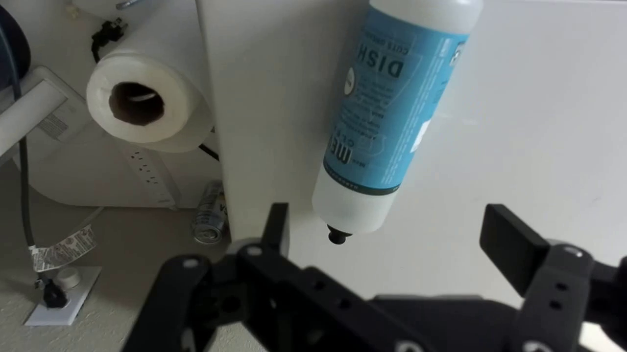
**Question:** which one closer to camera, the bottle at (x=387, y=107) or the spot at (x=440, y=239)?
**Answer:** The bottle at (x=387, y=107) is in front.

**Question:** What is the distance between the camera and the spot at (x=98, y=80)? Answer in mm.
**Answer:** The depth is 290 mm.

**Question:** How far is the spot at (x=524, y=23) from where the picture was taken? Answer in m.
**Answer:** It's 0.238 m away.

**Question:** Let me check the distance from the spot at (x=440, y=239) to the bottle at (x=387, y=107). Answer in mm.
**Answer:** I get 200 mm.

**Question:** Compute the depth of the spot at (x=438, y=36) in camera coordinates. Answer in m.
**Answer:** It's 0.190 m away.

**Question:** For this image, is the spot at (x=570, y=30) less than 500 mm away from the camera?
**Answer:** yes

